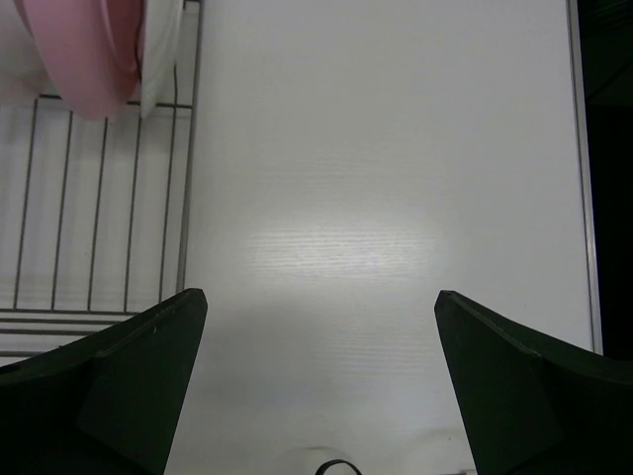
Ignoring left-right and up-down, how far ahead of the fingers along the gripper's axis is the pink plate (inches)? No need to be exact. If something is missing from the image, reply 'NOT_FOUND'.
6 inches

